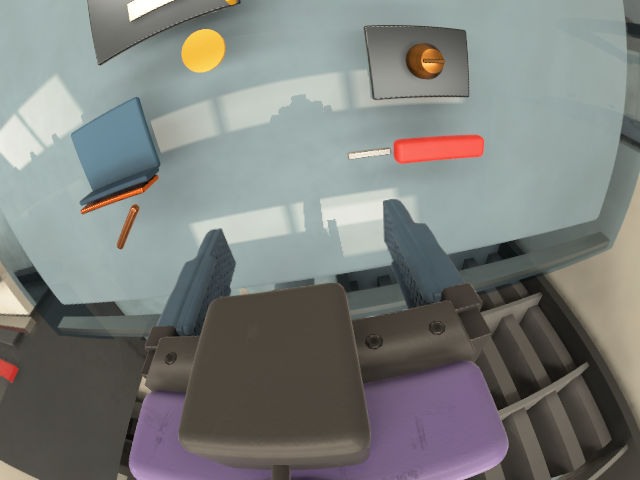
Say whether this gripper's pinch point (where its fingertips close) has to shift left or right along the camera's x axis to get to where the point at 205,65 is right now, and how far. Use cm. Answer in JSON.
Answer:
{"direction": "left", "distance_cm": 11.8}

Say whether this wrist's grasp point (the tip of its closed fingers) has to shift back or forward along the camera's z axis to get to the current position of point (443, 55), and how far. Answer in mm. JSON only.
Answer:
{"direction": "forward", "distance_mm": 79}

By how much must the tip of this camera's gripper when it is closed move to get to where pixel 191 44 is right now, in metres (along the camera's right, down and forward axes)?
(-0.133, -0.213, 0.059)

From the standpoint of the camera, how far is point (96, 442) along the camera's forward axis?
102.4 centimetres

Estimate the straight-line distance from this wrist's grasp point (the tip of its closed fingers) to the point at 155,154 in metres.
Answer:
0.260

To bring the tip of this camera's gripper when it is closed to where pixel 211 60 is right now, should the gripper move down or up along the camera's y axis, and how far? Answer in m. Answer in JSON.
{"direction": "up", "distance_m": 0.194}

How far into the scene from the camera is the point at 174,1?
0.589ft

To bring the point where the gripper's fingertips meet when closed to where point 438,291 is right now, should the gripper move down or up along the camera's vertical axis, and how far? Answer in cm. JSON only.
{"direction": "down", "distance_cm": 2.2}

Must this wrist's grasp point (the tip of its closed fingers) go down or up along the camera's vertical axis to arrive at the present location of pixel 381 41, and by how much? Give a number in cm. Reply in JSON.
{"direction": "up", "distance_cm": 21.3}

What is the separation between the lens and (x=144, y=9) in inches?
6.84

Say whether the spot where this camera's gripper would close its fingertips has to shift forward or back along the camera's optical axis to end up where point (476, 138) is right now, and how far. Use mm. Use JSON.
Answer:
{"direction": "forward", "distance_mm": 129}

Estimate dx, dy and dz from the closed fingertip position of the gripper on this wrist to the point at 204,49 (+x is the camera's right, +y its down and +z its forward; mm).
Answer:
(-118, -206, 65)

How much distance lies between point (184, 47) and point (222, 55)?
0.049 meters

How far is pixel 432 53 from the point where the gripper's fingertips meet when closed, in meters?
0.238

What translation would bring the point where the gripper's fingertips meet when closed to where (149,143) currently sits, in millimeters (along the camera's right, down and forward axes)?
(-205, -117, 116)

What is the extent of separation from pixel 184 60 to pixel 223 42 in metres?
0.050

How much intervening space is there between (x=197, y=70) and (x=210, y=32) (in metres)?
0.047

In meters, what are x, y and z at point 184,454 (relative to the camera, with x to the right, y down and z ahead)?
(-0.032, 0.051, 0.043)

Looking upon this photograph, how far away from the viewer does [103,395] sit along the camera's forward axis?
1.301 m

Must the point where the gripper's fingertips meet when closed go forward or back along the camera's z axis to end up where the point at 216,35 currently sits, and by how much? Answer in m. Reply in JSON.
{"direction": "forward", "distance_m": 0.057}
